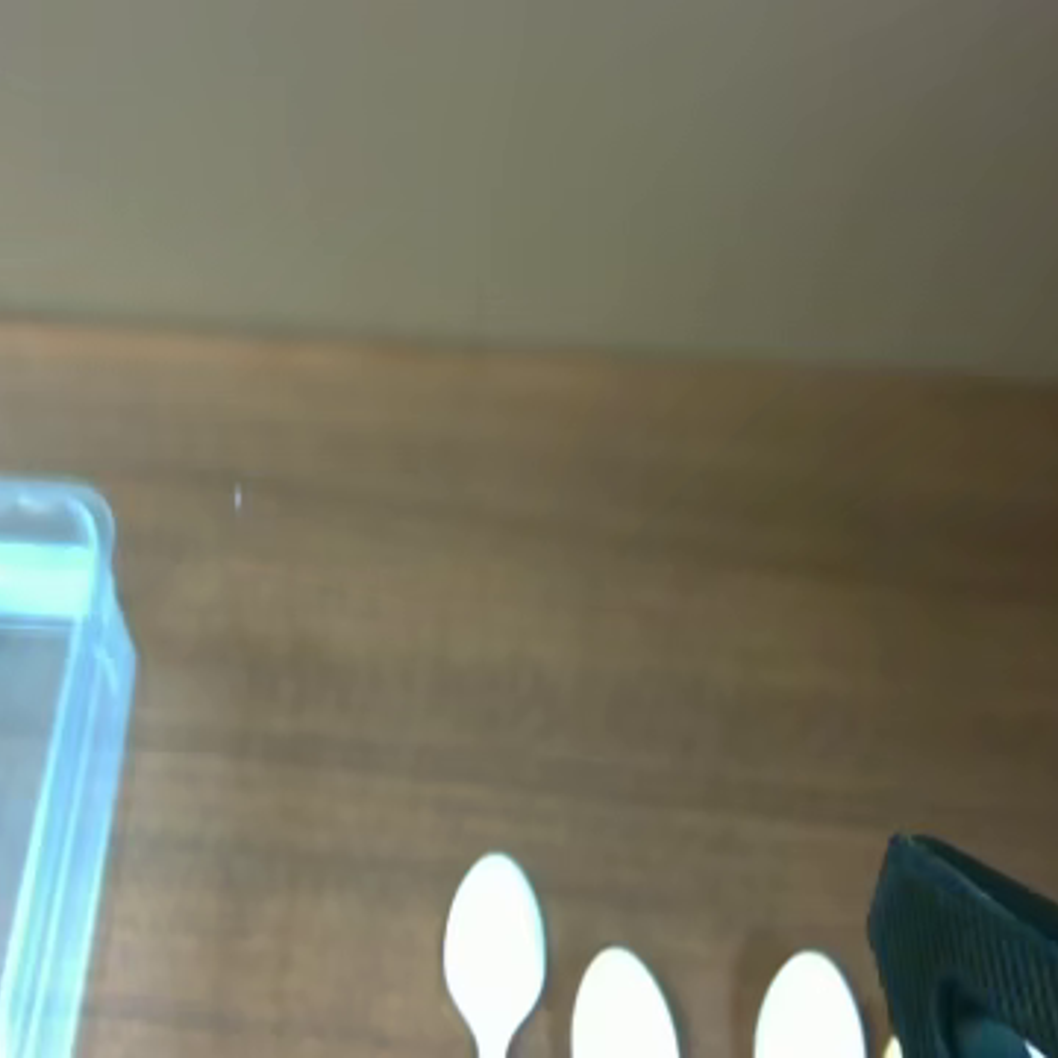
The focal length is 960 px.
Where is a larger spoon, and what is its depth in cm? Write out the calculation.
Pixel: (492, 930)
Edges: (445, 955), (545, 955)
Apparent size = 545 - 445 = 100 px
Actual size ~ 3.7 cm
Depth = focal length * actual size / apparent size = 960 * 3.7 / 100 = 35.5 cm
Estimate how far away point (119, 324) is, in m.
0.524
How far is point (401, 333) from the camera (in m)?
0.524
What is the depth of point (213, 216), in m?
0.460
